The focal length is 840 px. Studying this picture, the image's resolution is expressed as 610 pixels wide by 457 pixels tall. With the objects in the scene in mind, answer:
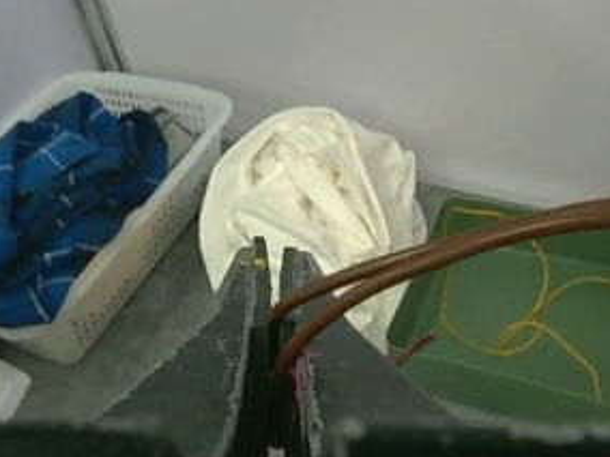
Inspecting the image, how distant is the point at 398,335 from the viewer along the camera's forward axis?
29.14 inches

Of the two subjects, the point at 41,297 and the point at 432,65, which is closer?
the point at 41,297

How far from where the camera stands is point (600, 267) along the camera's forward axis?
0.785 metres

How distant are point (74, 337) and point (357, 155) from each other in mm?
315

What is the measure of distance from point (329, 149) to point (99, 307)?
0.267 meters

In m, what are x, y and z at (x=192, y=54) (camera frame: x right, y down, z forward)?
(-0.135, -0.209, 0.990)

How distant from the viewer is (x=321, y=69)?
0.908 metres

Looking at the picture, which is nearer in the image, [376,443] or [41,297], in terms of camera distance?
[376,443]

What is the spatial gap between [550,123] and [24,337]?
1.718 feet

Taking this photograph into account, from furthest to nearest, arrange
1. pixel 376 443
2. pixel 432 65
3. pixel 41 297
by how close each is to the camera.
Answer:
pixel 432 65 → pixel 41 297 → pixel 376 443

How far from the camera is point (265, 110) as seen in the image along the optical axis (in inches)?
39.45

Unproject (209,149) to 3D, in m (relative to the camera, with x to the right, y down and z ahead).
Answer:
(-0.099, -0.083, 0.862)

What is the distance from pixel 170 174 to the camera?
32.49 inches

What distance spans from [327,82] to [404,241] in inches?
8.52

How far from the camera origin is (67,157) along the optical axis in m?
0.750

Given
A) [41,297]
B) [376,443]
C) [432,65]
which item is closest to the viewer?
[376,443]

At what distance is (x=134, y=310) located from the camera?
851mm

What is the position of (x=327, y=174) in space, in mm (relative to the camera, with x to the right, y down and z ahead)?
(21, -53, 808)

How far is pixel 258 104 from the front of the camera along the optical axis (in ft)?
3.269

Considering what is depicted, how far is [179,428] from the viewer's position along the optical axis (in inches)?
3.00

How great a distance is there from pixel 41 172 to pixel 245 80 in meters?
0.316

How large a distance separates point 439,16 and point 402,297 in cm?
26.7
